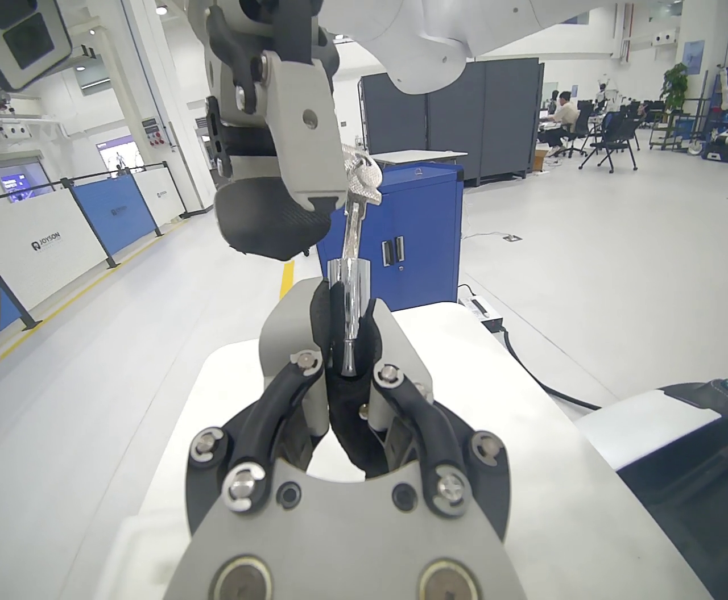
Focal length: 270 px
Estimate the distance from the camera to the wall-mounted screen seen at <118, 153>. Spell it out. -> One hundred ninety-seven inches.
